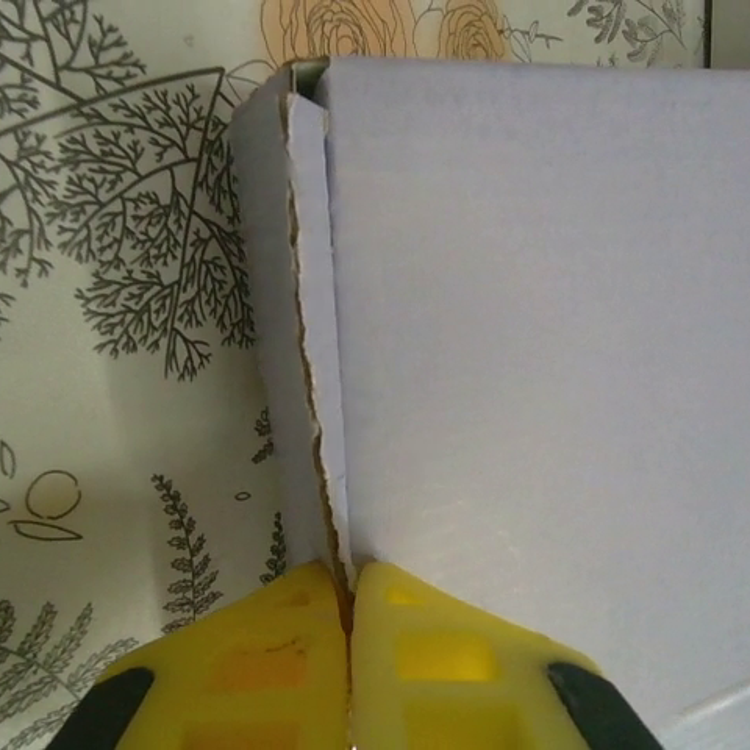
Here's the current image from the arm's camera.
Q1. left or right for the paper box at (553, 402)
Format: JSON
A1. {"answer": "right"}

